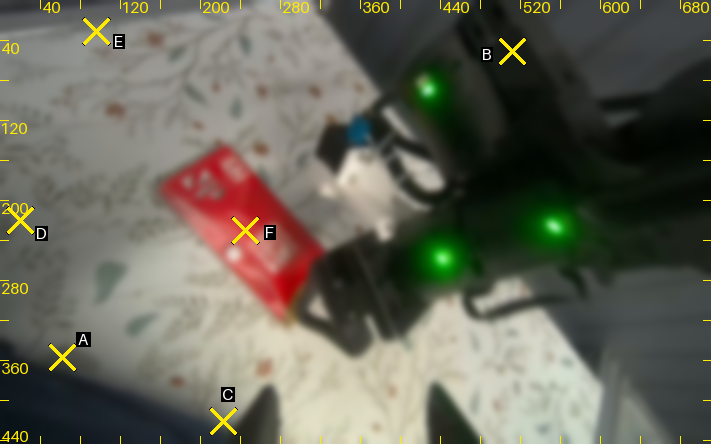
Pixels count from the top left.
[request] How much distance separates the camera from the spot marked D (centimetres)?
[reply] approximately 21.0 centimetres
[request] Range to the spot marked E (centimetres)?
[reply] approximately 28.5 centimetres
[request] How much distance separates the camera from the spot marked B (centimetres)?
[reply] approximately 13.4 centimetres
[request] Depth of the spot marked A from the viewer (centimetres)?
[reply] approximately 19.5 centimetres
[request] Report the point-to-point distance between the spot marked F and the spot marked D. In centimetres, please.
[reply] approximately 15.1 centimetres
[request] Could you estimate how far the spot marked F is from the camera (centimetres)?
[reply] approximately 27.6 centimetres
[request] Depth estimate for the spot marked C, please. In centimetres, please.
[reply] approximately 22.4 centimetres
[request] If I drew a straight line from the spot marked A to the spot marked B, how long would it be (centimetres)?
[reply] approximately 30.9 centimetres
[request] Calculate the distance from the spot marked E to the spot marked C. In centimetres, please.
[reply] approximately 34.7 centimetres
